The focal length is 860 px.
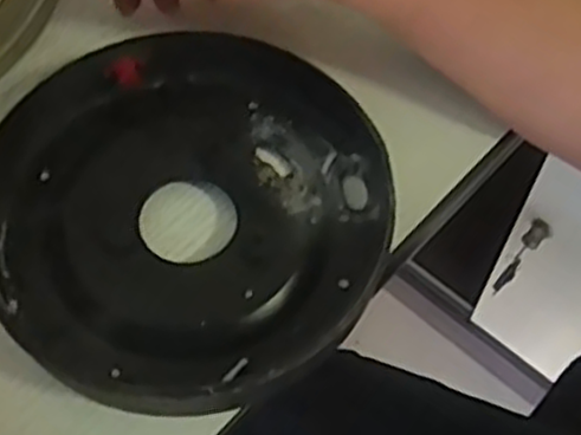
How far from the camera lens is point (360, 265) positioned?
0.336m

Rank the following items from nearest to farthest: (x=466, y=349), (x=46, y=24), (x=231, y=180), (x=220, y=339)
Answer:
(x=220, y=339) → (x=231, y=180) → (x=46, y=24) → (x=466, y=349)

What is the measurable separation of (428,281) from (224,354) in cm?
79.0

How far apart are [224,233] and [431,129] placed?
10.4cm

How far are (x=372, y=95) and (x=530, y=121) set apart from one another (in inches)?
2.74

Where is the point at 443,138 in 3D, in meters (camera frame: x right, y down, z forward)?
(0.066, -0.034, 0.371)

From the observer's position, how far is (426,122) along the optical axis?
37.6cm

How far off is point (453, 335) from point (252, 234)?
2.734 feet

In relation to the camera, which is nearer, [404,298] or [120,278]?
[120,278]

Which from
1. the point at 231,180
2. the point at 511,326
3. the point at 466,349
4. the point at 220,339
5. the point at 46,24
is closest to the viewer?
the point at 220,339

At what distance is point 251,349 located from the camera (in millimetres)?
315

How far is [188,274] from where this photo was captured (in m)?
0.323

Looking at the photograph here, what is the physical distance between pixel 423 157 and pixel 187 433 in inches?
5.97

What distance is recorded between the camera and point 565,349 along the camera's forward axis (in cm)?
96.3

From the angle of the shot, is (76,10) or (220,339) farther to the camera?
(76,10)

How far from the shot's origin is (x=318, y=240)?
33.6cm

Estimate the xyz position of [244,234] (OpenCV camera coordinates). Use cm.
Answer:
(-1.8, 0.7, 33.0)

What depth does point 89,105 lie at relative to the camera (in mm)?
366

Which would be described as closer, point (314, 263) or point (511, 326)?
point (314, 263)

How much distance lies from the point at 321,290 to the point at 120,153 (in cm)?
9.7

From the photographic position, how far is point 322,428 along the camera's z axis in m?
0.569

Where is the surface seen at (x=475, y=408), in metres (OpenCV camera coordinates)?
(0.128, 0.133, 0.596)

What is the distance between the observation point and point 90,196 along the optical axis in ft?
1.105
